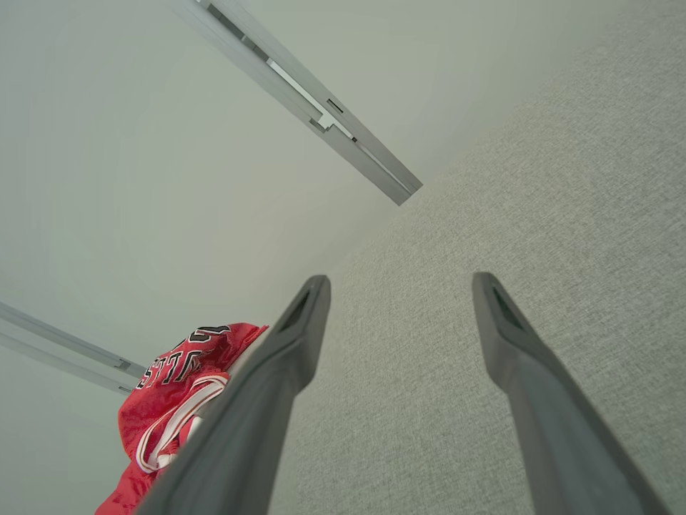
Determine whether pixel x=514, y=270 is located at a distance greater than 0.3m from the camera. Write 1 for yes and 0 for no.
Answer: 0
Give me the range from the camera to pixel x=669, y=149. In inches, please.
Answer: About 7.3in.
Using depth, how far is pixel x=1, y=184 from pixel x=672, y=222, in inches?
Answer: About 44.3in.
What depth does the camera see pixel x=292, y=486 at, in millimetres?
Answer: About 294mm.
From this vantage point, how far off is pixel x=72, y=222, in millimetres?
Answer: About 871mm.
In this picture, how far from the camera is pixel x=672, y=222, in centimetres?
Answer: About 16.3cm.
